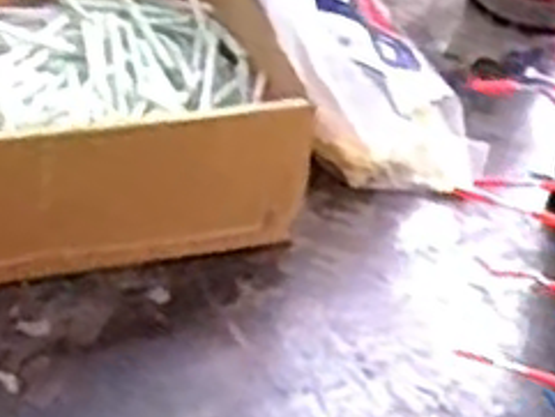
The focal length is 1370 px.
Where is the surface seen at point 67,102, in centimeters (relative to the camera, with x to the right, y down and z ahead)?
(-11.8, -6.0, 77.8)

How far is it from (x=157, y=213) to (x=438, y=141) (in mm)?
192

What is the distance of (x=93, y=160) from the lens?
26.35 inches

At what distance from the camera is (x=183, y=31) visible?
83.6 centimetres

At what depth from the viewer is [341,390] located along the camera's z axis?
2.164 feet

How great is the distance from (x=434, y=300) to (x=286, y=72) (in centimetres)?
14.6

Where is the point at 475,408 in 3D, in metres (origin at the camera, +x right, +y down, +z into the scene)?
(0.096, 0.096, 0.662)

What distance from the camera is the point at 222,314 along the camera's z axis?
70.1 cm

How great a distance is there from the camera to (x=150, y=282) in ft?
2.347

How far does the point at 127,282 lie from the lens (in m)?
0.711

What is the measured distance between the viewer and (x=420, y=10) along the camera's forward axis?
3.238ft

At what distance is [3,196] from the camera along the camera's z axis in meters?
0.666

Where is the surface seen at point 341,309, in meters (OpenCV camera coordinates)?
(0.033, 0.052, 0.706)

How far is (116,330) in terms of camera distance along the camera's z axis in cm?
68.6
